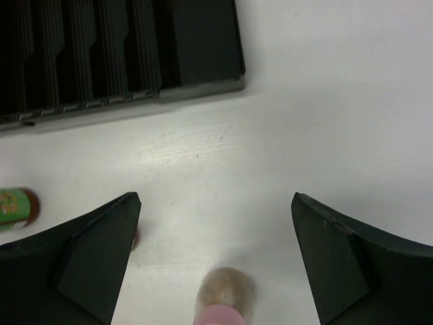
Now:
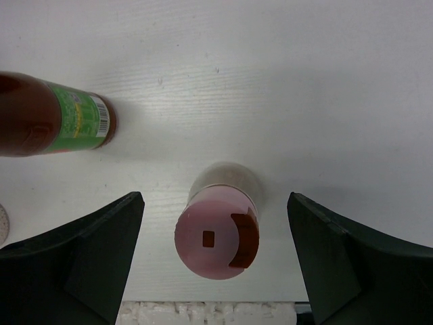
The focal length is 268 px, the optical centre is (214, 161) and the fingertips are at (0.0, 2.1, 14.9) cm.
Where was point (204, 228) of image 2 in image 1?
out of view
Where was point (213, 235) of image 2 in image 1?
out of view
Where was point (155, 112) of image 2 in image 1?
[168, 227]
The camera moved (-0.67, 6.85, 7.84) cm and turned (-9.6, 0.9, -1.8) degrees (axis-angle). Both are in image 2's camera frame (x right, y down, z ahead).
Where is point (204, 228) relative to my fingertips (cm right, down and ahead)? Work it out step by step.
Match in image 1: out of view, so can't triangulate
Depth by eye: about 14.2 cm
Right of the camera = (x - centre x) * depth / focal length = (204 - 214) * 14.2 / 268 = -0.5 cm
Down from the camera = (y - centre y) * depth / focal length = (228 - 161) * 14.2 / 268 = 3.5 cm
Offset = (right, down, depth) - fingertips = (-0.5, 3.5, 14.2) - (0.0, 2.1, 14.9) = (-0.5, 1.4, -0.7) cm
Between the fingers? yes
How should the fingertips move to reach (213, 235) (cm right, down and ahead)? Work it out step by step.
Match in image 1: out of view, so can't triangulate
Depth by eye: about 14.1 cm
Right of the camera = (x - centre x) * depth / focal length = (213 - 214) * 14.1 / 268 = -0.1 cm
Down from the camera = (y - centre y) * depth / focal length = (235 - 161) * 14.1 / 268 = 3.9 cm
Offset = (right, down, depth) - fingertips = (-0.1, 3.9, 14.1) - (0.0, 2.1, 14.9) = (-0.1, 1.8, -0.8) cm
Between the fingers? yes
